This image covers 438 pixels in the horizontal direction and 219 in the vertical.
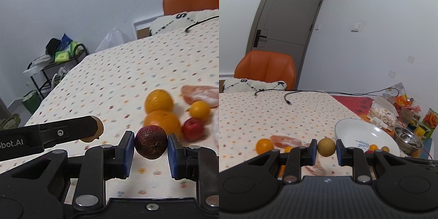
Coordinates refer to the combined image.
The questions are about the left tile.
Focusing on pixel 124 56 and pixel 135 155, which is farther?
pixel 124 56

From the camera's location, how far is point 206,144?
20.9 centimetres

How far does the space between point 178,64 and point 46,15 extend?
1.888 metres

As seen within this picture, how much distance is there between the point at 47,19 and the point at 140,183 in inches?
80.82

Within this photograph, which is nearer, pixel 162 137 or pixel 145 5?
pixel 162 137

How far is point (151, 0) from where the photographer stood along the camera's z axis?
5.181ft

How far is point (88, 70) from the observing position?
54.3 centimetres

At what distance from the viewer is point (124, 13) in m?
1.715

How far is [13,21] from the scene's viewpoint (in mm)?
2060

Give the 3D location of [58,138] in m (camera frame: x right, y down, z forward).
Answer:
(-0.038, 0.022, 0.161)

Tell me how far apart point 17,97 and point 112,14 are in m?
1.697

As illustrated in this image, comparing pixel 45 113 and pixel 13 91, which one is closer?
pixel 45 113

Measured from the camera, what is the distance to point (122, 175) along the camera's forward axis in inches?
3.93

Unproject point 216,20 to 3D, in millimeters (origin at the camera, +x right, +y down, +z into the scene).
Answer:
(267, -224, 482)

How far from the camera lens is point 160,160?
0.224 meters

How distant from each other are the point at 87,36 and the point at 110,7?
0.352 m

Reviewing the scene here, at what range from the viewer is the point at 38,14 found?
76.08 inches
